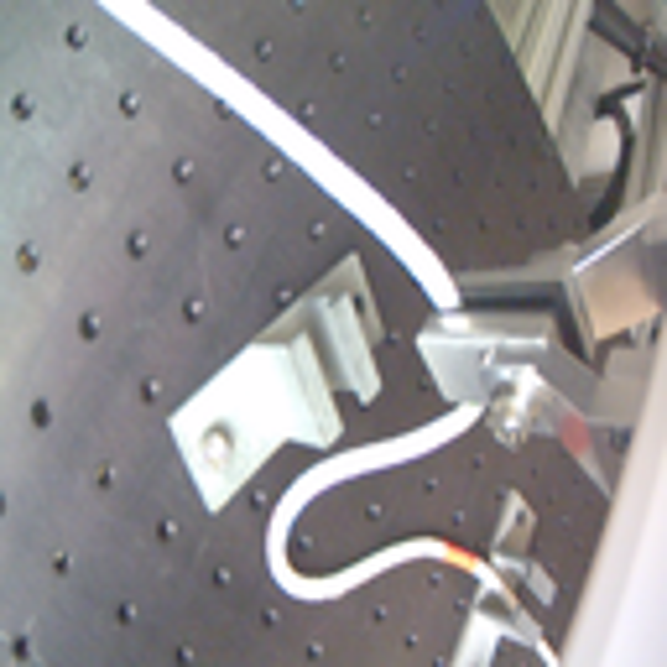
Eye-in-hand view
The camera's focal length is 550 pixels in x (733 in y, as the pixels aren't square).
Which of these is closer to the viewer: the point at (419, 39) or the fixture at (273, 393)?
The fixture at (273, 393).
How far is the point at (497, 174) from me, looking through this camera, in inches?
10.9in.
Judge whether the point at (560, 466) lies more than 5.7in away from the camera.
Yep.
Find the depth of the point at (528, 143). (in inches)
11.7in.
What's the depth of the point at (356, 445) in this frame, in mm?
217mm.
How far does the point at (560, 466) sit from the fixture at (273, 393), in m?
0.206m.
